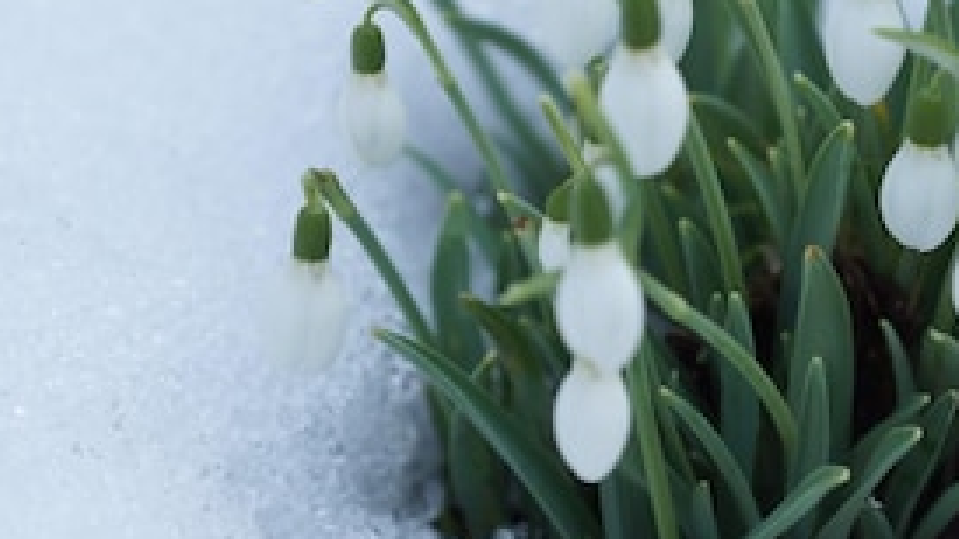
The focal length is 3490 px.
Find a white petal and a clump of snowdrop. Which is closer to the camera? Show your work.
White petal: pixel (645, 106), depth: about 43.9 cm
Clump of snowdrop: pixel (834, 180), depth: about 49.7 cm
Comparison: 43.9 < 49.7
Closer to the camera: white petal
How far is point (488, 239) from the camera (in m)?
0.542
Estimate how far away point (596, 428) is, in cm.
44.1
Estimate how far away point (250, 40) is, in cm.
59.3
